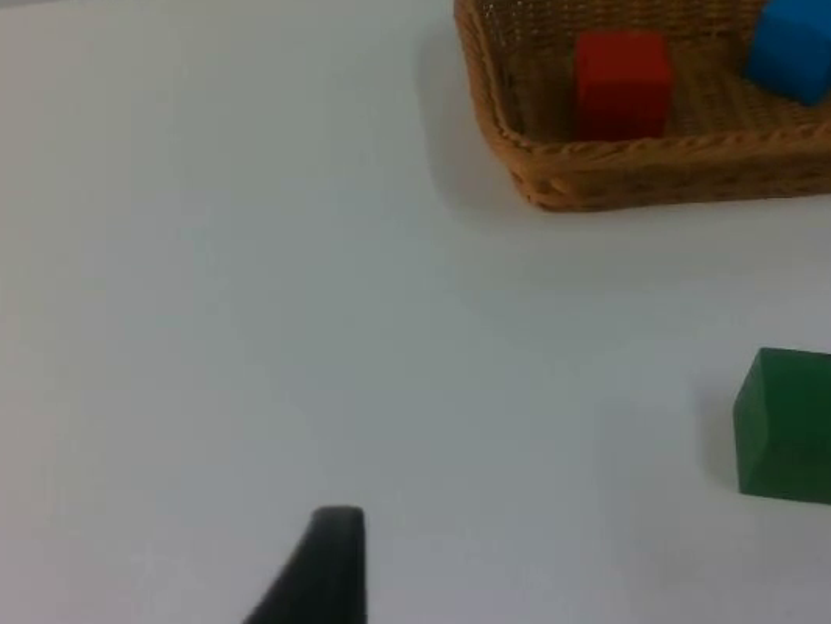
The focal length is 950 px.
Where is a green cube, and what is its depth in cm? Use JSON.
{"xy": [805, 425], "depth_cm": 40.7}
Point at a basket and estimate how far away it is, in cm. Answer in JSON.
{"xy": [660, 164], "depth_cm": 49.5}
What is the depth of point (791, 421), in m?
0.408
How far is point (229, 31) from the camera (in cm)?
68.4
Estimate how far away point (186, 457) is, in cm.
45.9
